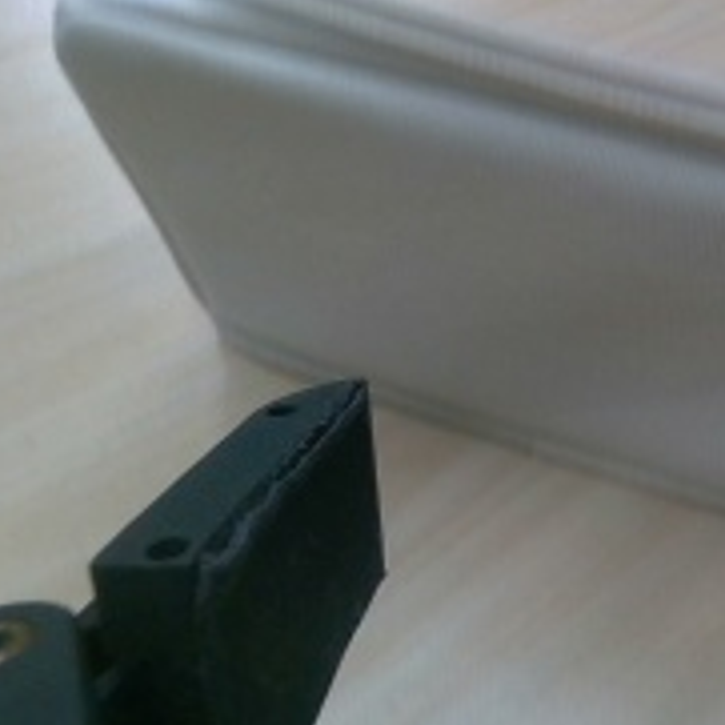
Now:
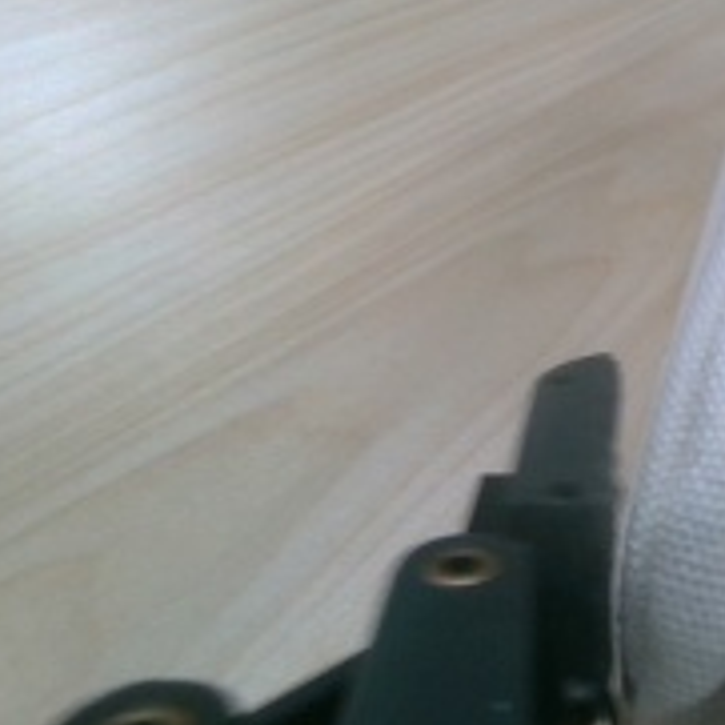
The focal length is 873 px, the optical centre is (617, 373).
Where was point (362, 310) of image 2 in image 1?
hidden
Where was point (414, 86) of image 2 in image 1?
hidden
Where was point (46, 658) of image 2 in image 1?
hidden
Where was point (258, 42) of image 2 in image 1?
hidden
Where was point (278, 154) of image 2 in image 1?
hidden
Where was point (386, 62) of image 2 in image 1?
hidden
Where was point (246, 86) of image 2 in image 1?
hidden
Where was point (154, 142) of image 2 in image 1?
hidden
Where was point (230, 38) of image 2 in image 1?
hidden
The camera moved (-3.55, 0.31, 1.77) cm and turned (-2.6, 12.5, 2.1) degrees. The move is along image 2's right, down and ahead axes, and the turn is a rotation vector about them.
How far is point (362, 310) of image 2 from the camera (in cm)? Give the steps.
Match in image 1: hidden, so can't triangulate
Depth by eye ~ 20.6 cm
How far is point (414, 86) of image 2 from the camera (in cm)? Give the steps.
Match in image 1: hidden, so can't triangulate
Depth by eye ~ 26.3 cm
